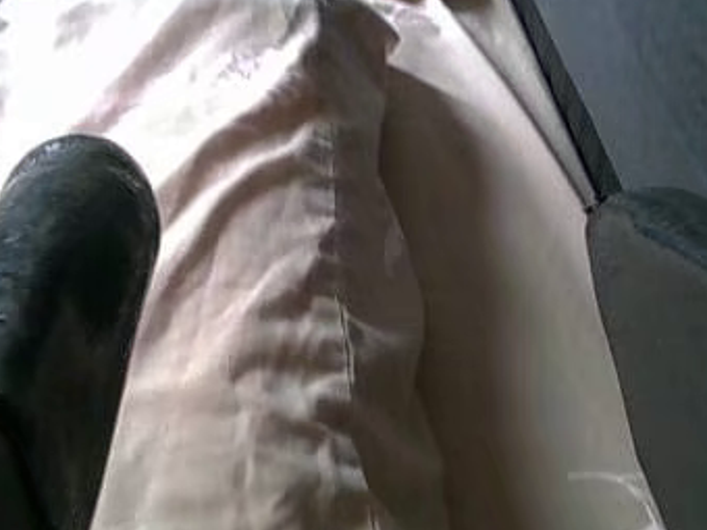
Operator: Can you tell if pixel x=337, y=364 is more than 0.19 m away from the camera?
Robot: yep
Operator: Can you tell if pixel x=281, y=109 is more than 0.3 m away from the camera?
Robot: yep
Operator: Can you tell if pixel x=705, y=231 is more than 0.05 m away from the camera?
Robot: yep
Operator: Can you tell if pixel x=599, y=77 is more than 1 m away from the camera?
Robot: nope
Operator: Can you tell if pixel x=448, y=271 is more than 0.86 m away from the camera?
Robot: nope
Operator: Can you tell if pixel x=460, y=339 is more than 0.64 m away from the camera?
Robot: nope
